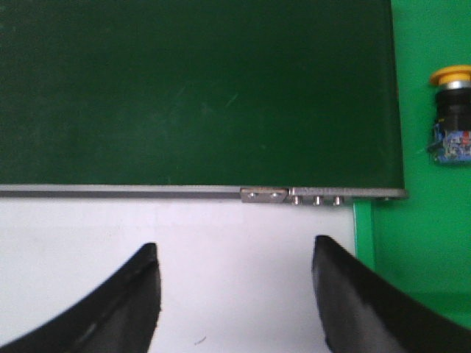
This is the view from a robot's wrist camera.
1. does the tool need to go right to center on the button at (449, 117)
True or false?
True
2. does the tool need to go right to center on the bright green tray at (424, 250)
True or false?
True
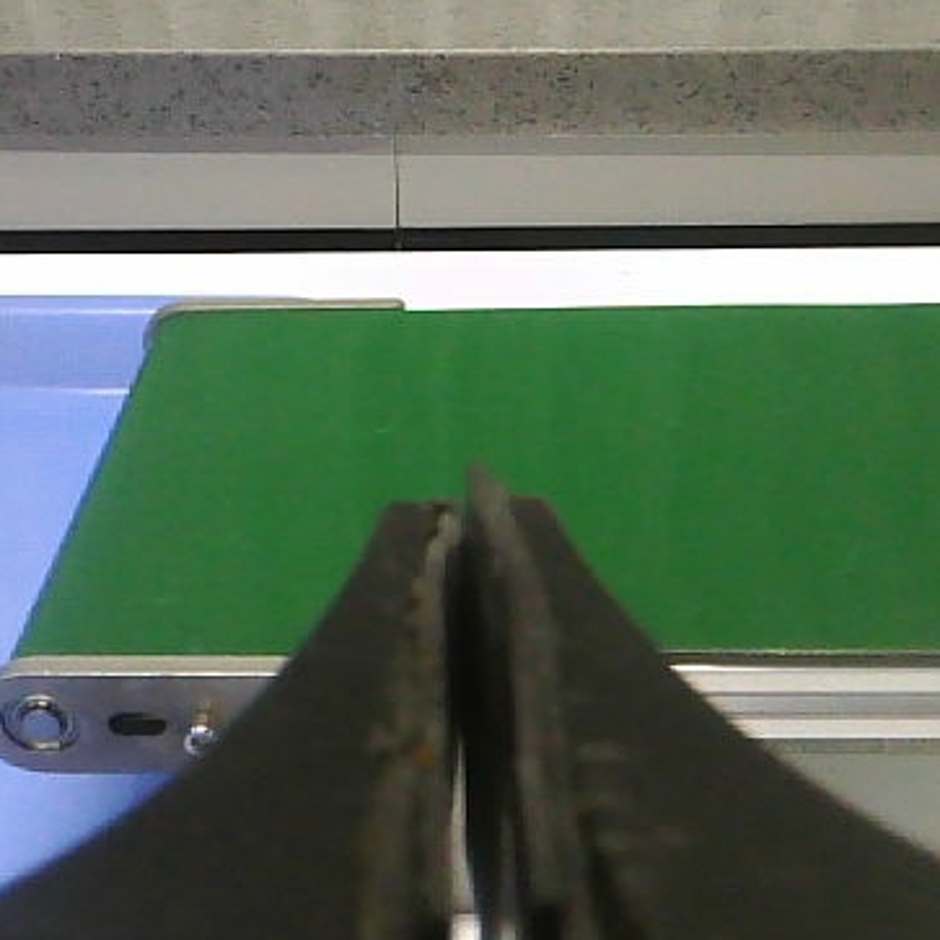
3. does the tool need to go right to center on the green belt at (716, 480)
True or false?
True
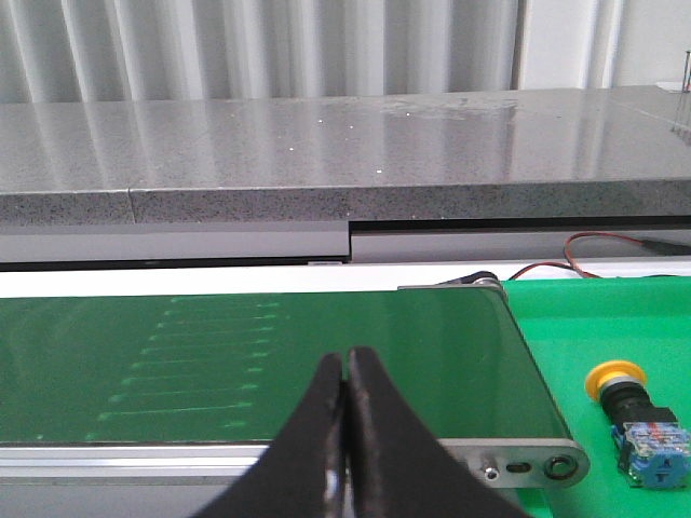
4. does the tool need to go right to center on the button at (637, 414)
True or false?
True
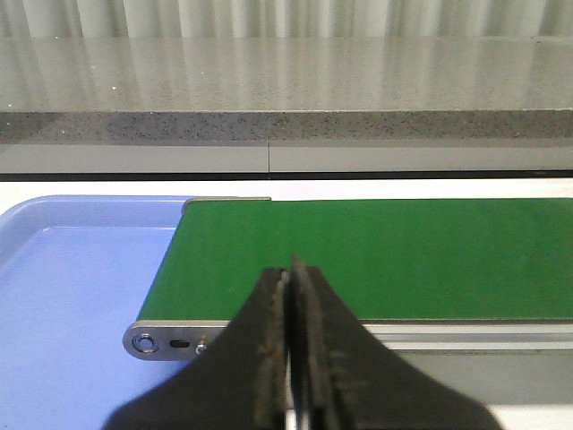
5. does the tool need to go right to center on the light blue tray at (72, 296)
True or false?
False
